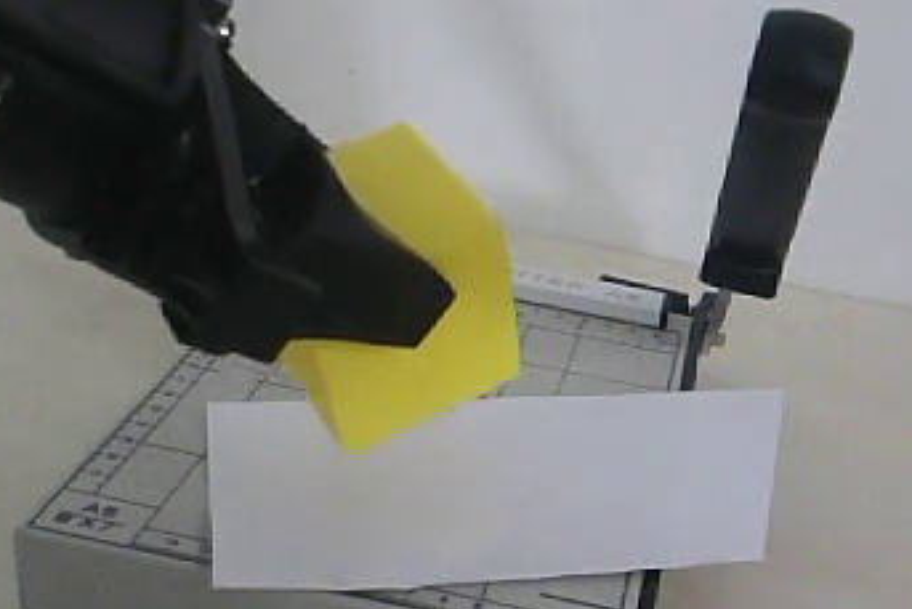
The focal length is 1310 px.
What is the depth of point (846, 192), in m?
0.654
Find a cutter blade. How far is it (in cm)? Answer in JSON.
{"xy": [777, 123], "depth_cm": 24.6}
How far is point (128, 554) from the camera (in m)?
0.370
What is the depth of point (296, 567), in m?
0.373
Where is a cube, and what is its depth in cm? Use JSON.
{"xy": [466, 280], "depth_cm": 35.1}
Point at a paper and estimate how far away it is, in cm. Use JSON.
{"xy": [554, 495], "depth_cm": 42.1}
